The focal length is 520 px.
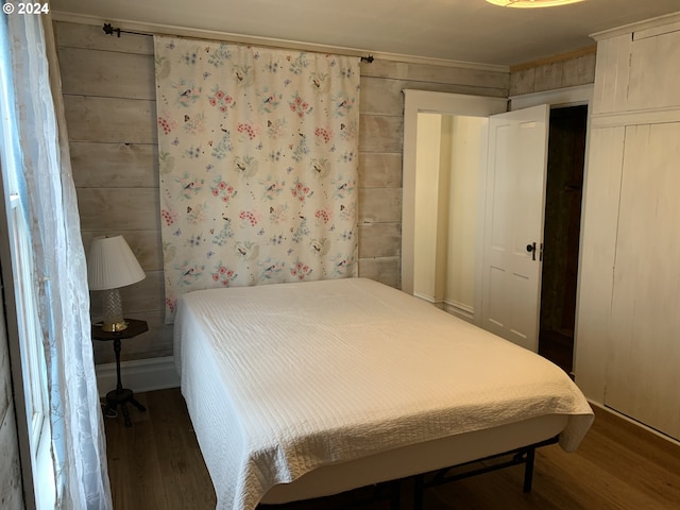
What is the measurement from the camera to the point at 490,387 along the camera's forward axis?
6.41 feet

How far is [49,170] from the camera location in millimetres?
1438

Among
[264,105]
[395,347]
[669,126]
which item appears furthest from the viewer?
[264,105]

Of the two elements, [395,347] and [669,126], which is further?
[669,126]

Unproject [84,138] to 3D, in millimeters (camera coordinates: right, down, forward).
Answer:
(-1526, -695, 3078)

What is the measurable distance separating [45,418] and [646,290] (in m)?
3.07

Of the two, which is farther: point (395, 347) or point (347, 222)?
point (347, 222)

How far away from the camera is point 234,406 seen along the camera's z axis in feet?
5.88

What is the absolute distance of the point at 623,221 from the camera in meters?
3.09

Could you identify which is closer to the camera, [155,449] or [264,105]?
[155,449]

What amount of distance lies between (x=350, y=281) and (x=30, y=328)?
7.49ft

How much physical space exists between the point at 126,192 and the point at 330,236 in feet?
4.60

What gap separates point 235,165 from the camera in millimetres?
3406

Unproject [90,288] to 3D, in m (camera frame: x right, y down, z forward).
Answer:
(-1.35, 0.18, 2.80)

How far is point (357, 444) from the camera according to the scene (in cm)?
169

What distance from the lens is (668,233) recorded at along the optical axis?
2.84 metres

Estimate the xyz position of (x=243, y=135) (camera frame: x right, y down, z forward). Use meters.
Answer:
(-0.64, -0.79, 3.41)

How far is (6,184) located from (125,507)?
1.74 metres

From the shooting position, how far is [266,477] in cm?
159

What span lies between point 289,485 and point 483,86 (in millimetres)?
3527

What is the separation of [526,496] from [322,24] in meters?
2.75

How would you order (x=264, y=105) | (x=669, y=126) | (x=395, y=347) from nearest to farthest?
(x=395, y=347), (x=669, y=126), (x=264, y=105)

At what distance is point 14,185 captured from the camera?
139cm
